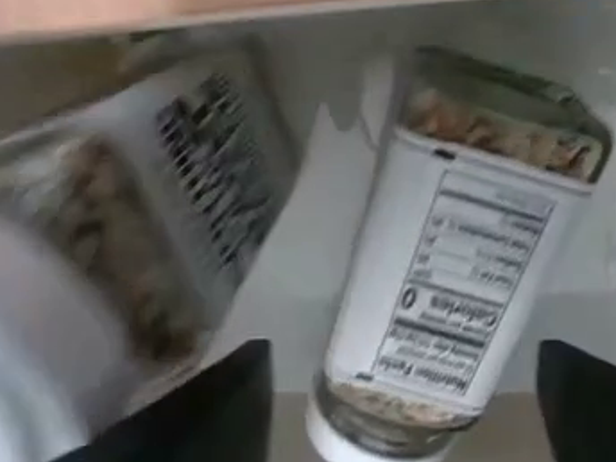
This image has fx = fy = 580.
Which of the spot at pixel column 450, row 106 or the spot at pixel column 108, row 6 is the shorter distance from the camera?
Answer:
spot at pixel column 450, row 106
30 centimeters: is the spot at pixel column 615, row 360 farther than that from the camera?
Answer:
nope
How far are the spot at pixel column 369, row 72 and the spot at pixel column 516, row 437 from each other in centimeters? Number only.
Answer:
11.8
